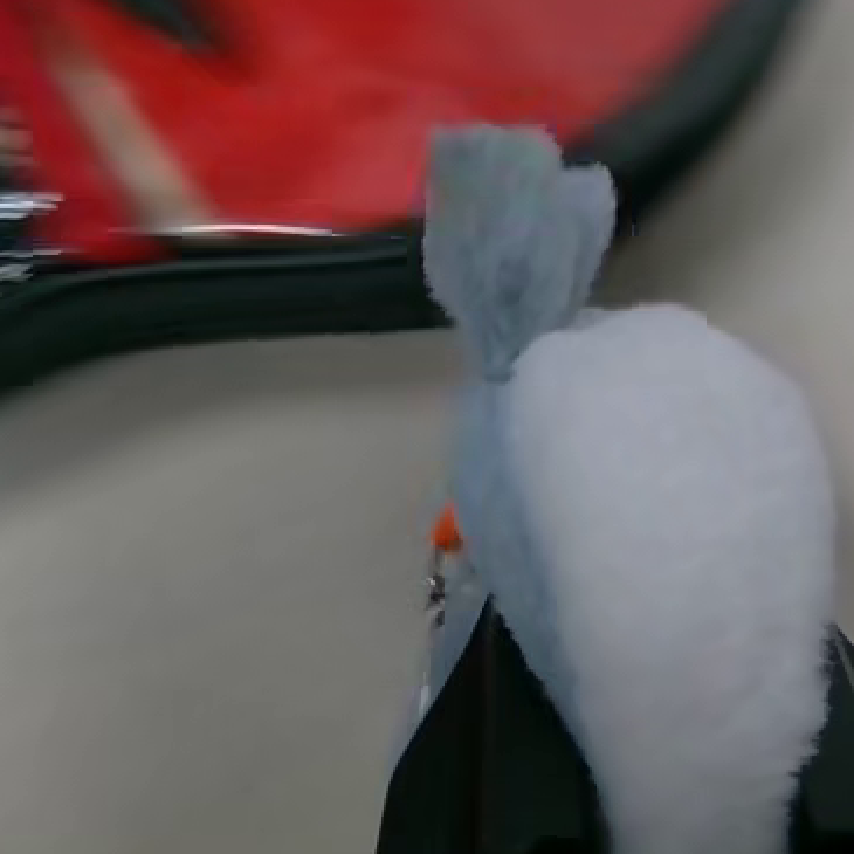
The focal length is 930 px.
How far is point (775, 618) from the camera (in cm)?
6.3
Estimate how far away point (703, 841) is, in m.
0.060
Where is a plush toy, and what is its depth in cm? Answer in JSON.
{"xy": [642, 497], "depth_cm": 6.3}
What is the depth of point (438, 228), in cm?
8.0
